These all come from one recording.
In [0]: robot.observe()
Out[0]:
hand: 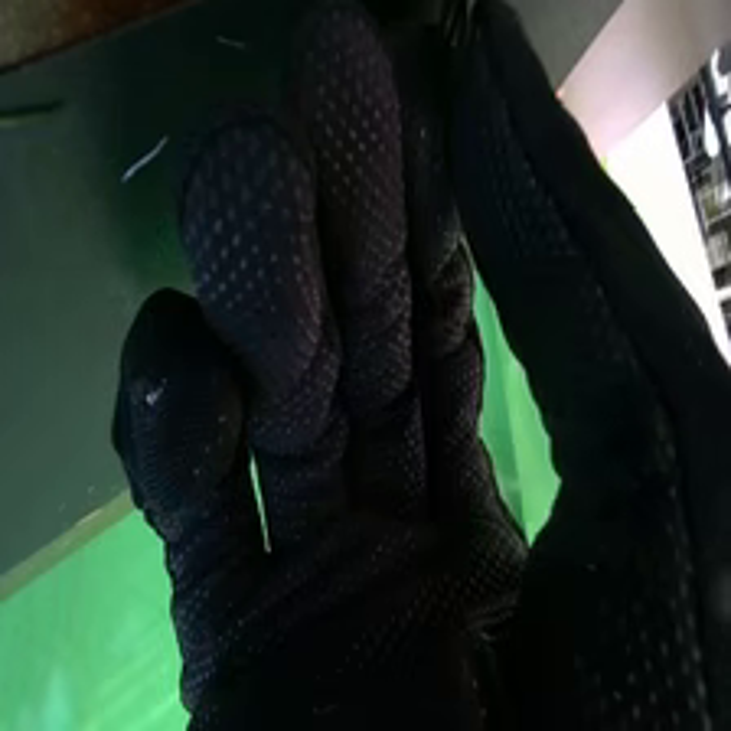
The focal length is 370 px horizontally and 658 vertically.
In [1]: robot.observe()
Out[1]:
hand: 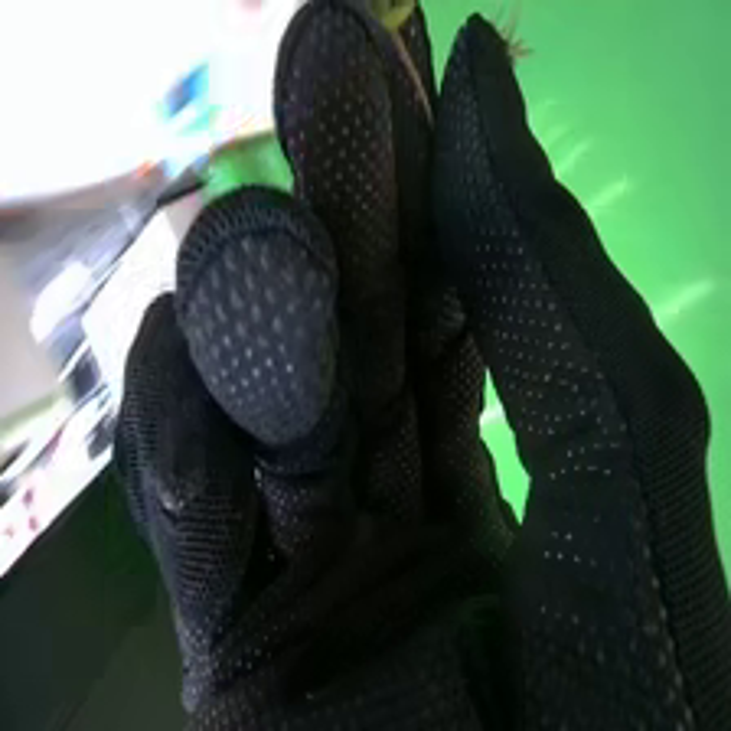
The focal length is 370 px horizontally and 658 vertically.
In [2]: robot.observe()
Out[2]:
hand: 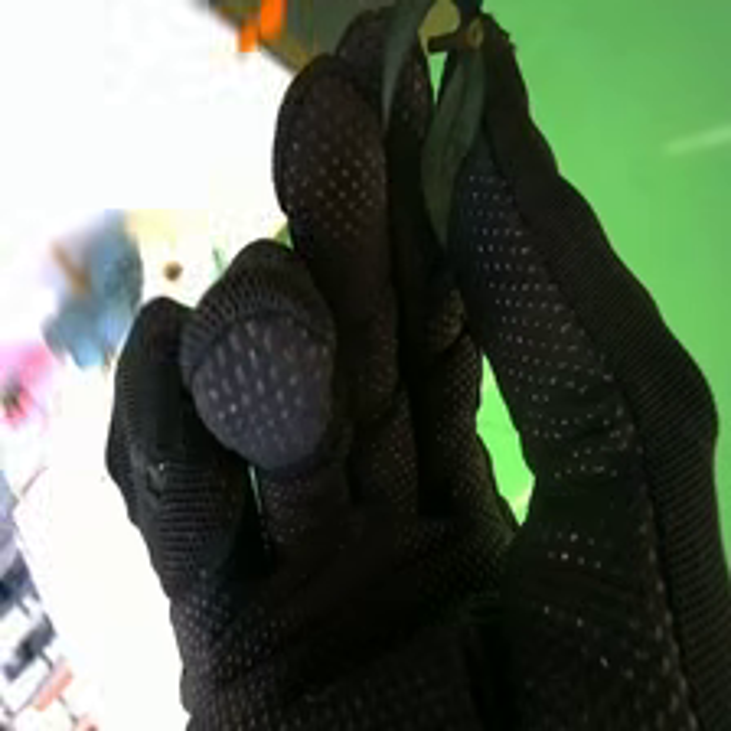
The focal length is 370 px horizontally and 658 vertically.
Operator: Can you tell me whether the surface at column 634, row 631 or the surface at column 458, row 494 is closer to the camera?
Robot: surface at column 634, row 631
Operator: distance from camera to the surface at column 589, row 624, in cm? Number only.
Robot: 5.7
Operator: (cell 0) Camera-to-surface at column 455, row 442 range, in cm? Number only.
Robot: 9.8
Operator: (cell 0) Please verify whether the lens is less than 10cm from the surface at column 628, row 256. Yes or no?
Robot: yes
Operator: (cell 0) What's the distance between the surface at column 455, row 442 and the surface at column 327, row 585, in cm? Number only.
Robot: 4.0
